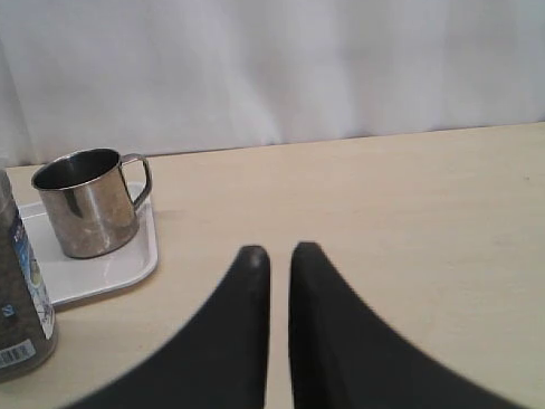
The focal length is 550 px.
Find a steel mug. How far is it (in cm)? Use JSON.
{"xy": [91, 208], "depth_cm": 53.5}
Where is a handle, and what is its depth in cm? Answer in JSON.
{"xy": [135, 202], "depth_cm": 60.6}
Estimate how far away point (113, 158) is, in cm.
58.6
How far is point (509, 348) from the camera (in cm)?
38.7
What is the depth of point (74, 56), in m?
0.739
